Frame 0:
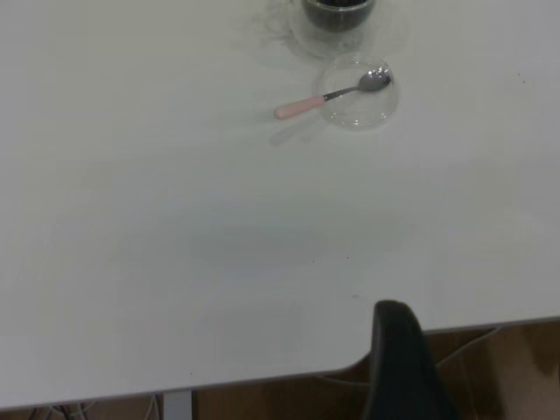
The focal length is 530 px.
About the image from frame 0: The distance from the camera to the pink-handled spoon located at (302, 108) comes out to 0.552 m.
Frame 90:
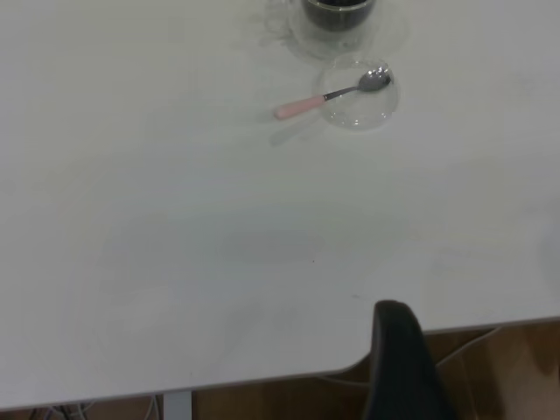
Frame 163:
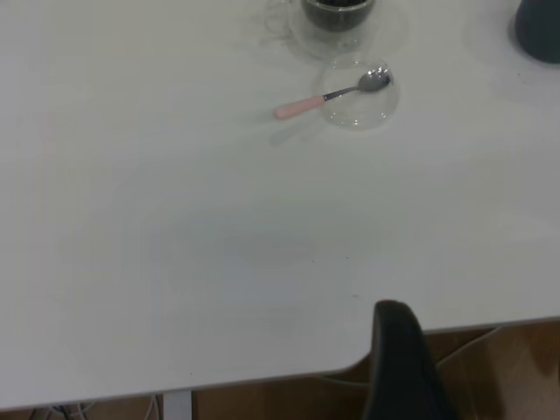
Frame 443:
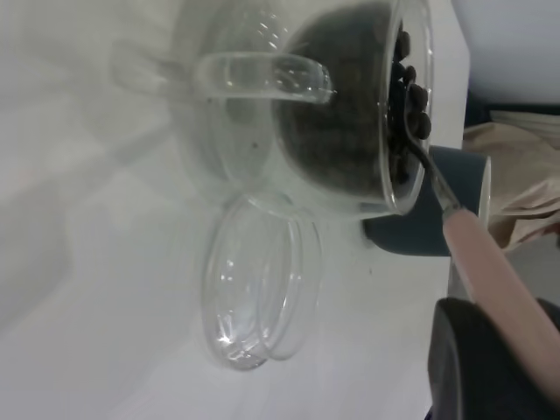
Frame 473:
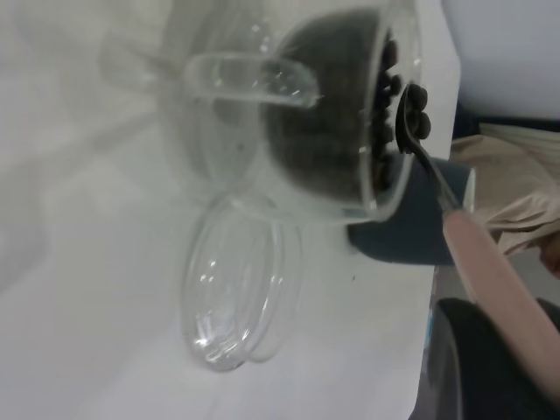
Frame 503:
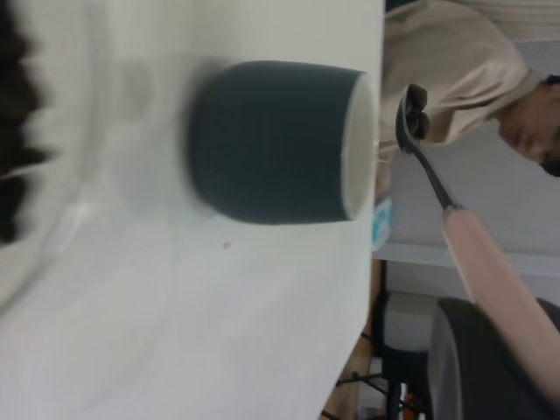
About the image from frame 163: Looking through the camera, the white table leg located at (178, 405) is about 1.233 m away.
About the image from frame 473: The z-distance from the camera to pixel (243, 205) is 0.279 m.
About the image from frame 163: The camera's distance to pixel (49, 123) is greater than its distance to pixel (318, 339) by 0.090 m.
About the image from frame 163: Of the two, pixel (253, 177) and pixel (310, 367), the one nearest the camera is pixel (310, 367).
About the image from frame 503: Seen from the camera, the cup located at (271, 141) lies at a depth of 0.263 m.
